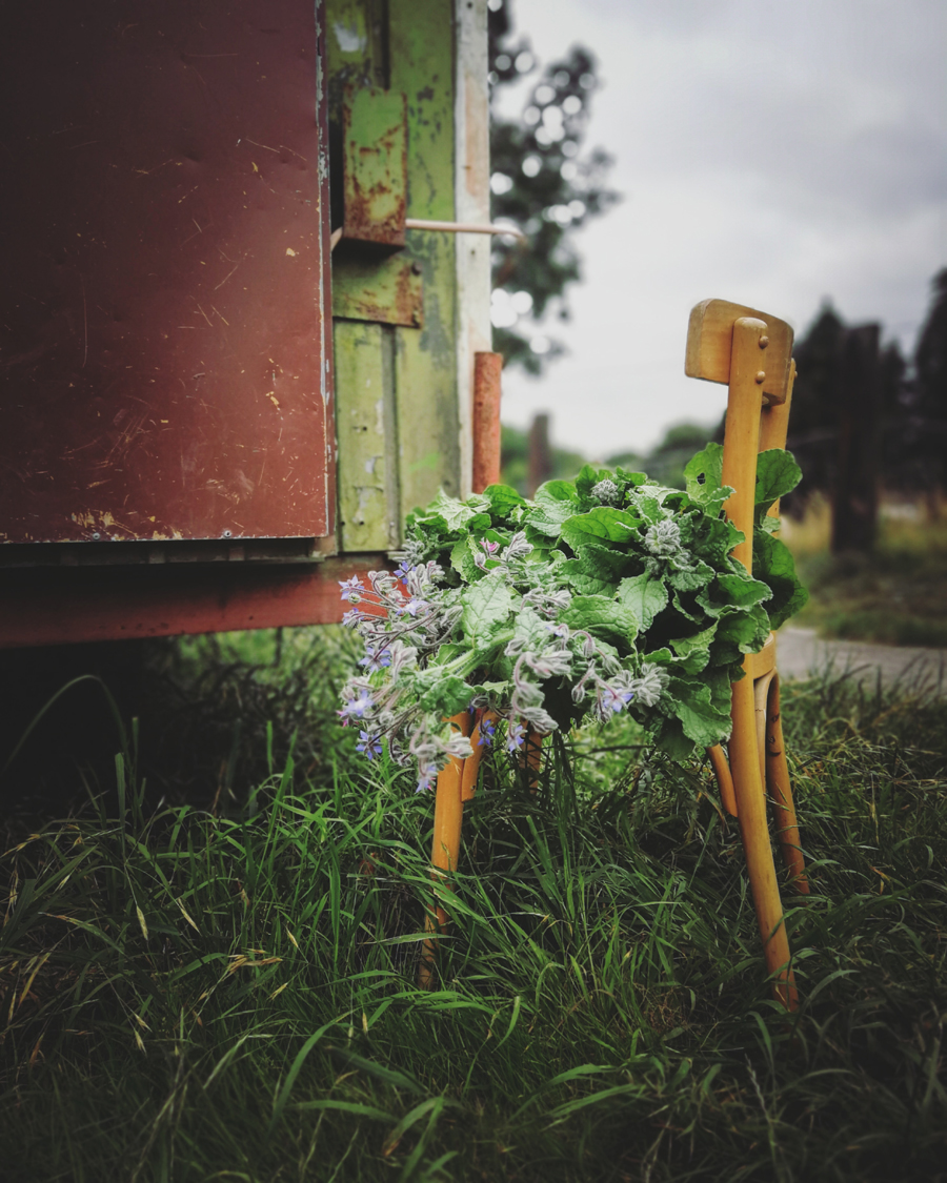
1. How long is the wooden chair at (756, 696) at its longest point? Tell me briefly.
I'd guess 75.9 centimetres.
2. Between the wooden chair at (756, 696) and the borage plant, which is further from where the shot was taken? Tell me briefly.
The wooden chair is the more distant one.
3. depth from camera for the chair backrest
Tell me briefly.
I'd estimate 87.8 centimetres.
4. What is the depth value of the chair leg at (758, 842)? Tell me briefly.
89.3 centimetres from the camera.
